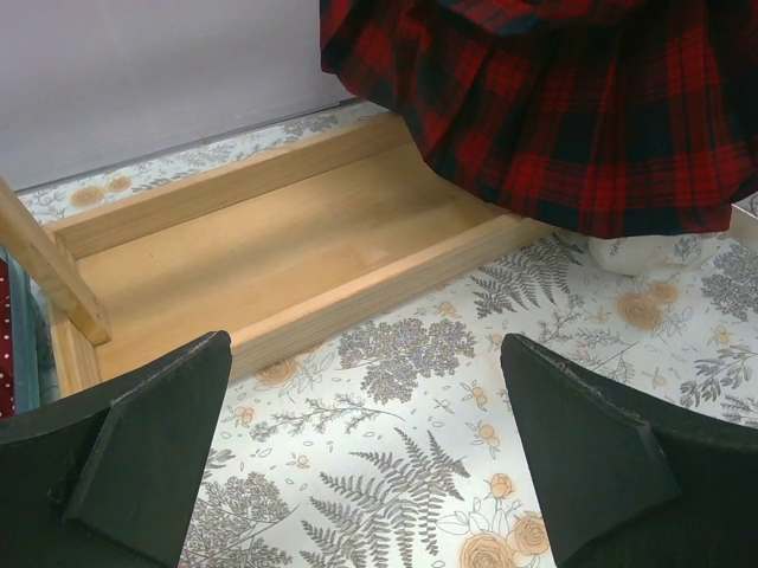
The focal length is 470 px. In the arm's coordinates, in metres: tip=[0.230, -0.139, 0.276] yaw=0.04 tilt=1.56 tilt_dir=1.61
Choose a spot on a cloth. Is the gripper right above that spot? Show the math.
Cloth: pixel (593, 117)
Going straight down, the gripper lands at: (361, 526)
Offset right in the image: about 0.190 m
Offset up in the image: about 0.282 m
Image right, in the arm's axes = (cos(yaw), sin(yaw)) = (cos(0.04), sin(0.04)) = (0.999, 0.040)
Image up, in the arm's axes = (-sin(yaw), cos(yaw)) = (-0.040, 0.999)
Move = offset right * image right + offset up * image up = 0.190 * (0.999, 0.040) + 0.282 * (-0.040, 0.999) = (0.179, 0.289) m
Goal = tip + move = (0.230, -0.139) + (0.179, 0.289) = (0.409, 0.150) m
Distance to move = sqrt(0.179^2 + 0.289^2) = 0.340 m
Lined up (within 0.02 m)? 0.340 >= 0.02, so no
